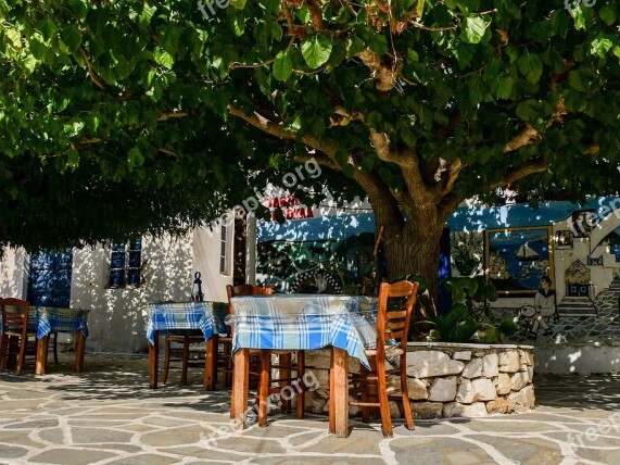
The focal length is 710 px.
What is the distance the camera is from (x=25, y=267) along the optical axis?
655 inches

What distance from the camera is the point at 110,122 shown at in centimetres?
621

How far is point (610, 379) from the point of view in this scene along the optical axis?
988 centimetres

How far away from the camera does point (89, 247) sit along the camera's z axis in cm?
1587

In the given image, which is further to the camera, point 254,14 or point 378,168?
point 378,168

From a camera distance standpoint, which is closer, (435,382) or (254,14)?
(254,14)

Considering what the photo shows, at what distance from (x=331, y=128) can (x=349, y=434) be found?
305cm

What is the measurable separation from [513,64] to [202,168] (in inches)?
137

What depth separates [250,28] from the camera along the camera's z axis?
5.39 meters

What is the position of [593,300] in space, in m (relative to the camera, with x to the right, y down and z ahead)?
(4.50, 1.08, 11.37)

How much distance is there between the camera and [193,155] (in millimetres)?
7459

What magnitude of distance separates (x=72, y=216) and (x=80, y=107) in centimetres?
514

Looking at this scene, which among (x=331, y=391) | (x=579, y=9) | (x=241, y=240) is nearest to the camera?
(x=579, y=9)

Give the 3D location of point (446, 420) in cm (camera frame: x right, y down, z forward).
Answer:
(115, 159, 601)

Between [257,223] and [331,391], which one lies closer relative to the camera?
[331,391]

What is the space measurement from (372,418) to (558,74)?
10.6 feet

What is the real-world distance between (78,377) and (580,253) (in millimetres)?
7919

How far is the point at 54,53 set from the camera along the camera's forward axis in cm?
489

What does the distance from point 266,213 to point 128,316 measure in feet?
25.1

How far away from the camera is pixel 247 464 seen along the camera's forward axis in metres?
4.26

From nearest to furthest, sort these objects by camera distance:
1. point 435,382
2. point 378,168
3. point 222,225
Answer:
point 435,382 → point 378,168 → point 222,225

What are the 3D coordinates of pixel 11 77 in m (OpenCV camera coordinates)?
(-2.69, -1.40, 6.29)

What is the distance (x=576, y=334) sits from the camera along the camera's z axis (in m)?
11.4
